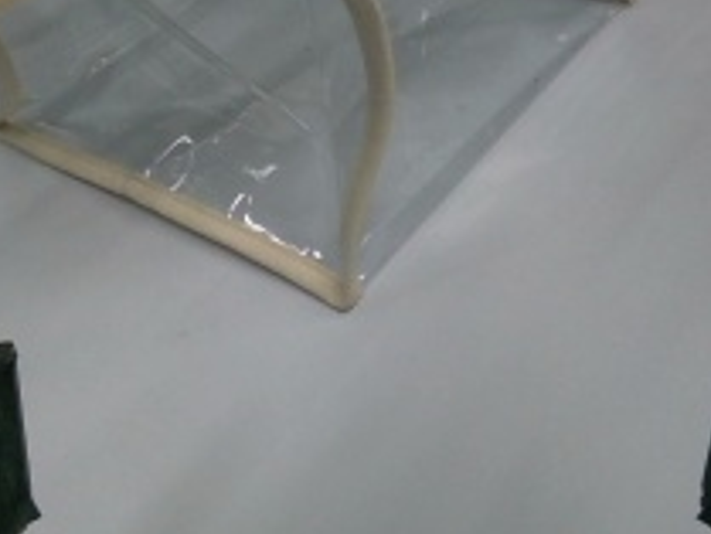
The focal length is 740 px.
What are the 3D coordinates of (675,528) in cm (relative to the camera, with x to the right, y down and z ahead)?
(8.9, 7.4, 20.8)

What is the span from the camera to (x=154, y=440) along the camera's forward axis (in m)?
0.230

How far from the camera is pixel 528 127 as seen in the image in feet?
1.091

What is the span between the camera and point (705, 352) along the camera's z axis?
0.818ft

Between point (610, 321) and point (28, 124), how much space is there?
270mm

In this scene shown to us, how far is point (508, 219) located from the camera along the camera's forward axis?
0.294 m

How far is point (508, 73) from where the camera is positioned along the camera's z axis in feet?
1.183

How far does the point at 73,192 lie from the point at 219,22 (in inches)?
5.53

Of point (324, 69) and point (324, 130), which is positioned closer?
point (324, 130)

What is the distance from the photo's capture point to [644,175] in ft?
1.012

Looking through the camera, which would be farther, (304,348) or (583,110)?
(583,110)

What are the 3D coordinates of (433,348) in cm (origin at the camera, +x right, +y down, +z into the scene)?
(2.6, 2.8, 25.3)

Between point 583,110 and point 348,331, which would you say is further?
point 583,110

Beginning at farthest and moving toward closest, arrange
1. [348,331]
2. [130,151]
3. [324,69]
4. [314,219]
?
[324,69], [130,151], [314,219], [348,331]

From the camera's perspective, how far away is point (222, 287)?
275 mm

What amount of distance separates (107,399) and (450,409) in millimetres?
114

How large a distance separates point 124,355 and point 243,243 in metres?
0.064

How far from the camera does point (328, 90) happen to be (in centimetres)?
35.7

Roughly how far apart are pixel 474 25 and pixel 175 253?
0.663 feet

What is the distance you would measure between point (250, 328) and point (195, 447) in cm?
5.0

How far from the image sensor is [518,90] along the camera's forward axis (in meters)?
0.351

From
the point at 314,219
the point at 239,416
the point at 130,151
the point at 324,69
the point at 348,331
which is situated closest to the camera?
the point at 239,416

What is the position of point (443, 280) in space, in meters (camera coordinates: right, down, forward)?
(0.032, 0.005, 0.273)
